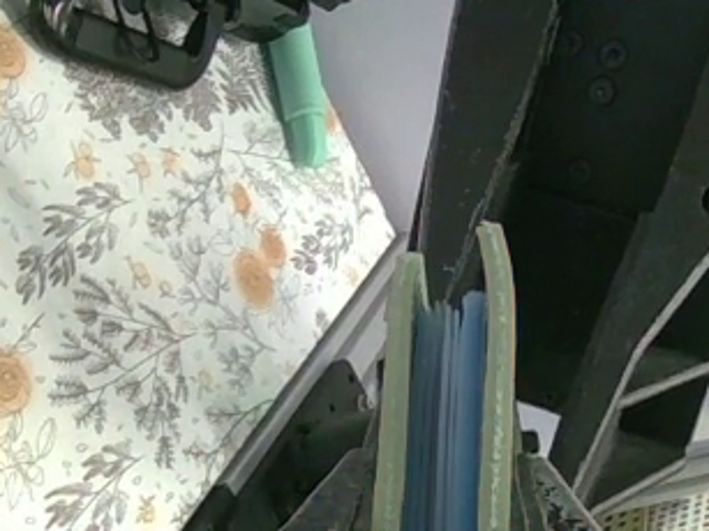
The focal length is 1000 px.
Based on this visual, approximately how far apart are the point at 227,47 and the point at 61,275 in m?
0.27

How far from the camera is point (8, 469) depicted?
0.43m

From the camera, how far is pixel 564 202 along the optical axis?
217 millimetres

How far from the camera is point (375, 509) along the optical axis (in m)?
0.11

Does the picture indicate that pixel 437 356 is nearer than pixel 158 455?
Yes

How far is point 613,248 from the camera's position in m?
0.21

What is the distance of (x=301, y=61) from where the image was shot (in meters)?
0.74

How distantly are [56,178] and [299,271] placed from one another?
0.22 m

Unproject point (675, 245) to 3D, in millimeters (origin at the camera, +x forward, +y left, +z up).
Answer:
(181, -60, 4)

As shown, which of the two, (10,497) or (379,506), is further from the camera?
(10,497)

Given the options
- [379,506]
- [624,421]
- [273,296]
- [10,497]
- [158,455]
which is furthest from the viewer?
[273,296]

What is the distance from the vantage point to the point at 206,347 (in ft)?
1.90

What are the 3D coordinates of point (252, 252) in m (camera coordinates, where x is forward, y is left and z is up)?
(0.654, 0.063, 0.007)

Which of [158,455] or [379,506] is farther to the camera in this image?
[158,455]

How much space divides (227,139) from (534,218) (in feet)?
1.54

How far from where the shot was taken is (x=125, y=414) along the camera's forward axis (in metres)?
0.50

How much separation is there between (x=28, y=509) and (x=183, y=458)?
107mm

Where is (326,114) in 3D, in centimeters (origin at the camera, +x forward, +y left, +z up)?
(74.8, 1.8, 10.9)

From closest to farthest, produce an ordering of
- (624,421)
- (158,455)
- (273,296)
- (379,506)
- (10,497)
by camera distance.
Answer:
(379,506)
(624,421)
(10,497)
(158,455)
(273,296)

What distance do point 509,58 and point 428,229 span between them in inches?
1.59

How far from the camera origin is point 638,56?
206mm

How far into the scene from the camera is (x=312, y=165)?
0.74 metres

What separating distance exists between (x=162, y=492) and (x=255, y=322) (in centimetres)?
15.0
